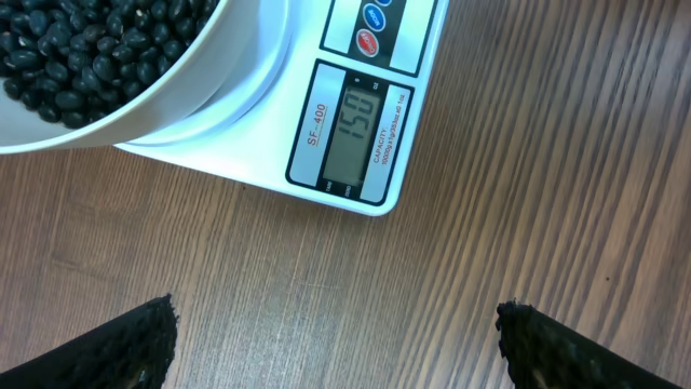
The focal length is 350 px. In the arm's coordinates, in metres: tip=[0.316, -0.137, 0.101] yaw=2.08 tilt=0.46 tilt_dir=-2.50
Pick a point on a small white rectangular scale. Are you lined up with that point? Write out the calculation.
Small white rectangular scale: pixel (317, 145)
Spot straight below the gripper: (357, 253)
Offset right in the image ≈ -0.021 m
Offset up in the image ≈ 0.060 m
Image right, in the arm's axes = (cos(yaw), sin(yaw)) = (cos(2.08), sin(2.08)) = (-0.487, 0.873)
Image up, in the arm's axes = (-sin(yaw), cos(yaw)) = (-0.873, -0.487)
Move = offset right · image right + offset up · image up = -0.021 · (-0.487, 0.873) + 0.060 · (-0.873, -0.487) = (-0.042, -0.048) m
New position = tip + move = (0.316, -0.137) + (-0.042, -0.048) = (0.274, -0.185) m
Distance to move = √((-0.042)² + (-0.048)²) = 0.064 m
Lined up (within 0.02 m)? 0.064 ≥ 0.02, so no
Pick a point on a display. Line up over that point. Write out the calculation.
Display: pixel (356, 123)
Spot straight below the gripper: (357, 253)
Offset right in the image ≈ 0.000 m
Offset up in the image ≈ 0.072 m
Image right, in the arm's axes = (cos(yaw), sin(yaw)) = (cos(2.08), sin(2.08)) = (-0.487, 0.873)
Image up, in the arm's axes = (-sin(yaw), cos(yaw)) = (-0.873, -0.487)
Move = offset right · image right + offset up · image up = 0.000 · (-0.487, 0.873) + 0.072 · (-0.873, -0.487) = (-0.063, -0.035) m
New position = tip + move = (0.316, -0.137) + (-0.063, -0.035) = (0.253, -0.172) m
Distance to move = √((-0.063)² + (-0.035)²) = 0.072 m
Already lined up (within 0.02 m)? 0.072 ≥ 0.02, so no
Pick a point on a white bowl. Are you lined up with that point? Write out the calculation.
White bowl: pixel (186, 86)
Spot straight below the gripper: (357, 253)
Offset right in the image ≈ -0.054 m
Offset up in the image ≈ 0.069 m
Image right, in the arm's axes = (cos(yaw), sin(yaw)) = (cos(2.08), sin(2.08)) = (-0.487, 0.873)
Image up, in the arm's axes = (-sin(yaw), cos(yaw)) = (-0.873, -0.487)
Move = offset right · image right + offset up · image up = -0.054 · (-0.487, 0.873) + 0.069 · (-0.873, -0.487) = (-0.034, -0.081) m
New position = tip + move = (0.316, -0.137) + (-0.034, -0.081) = (0.282, -0.218) m
Distance to move = √((-0.034)² + (-0.081)²) = 0.088 m
Lined up (within 0.02 m)? 0.088 ≥ 0.02, so no
